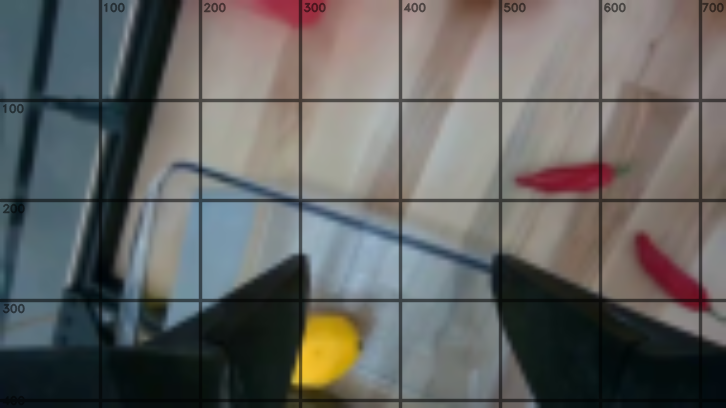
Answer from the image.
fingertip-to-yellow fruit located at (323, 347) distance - 16 cm.
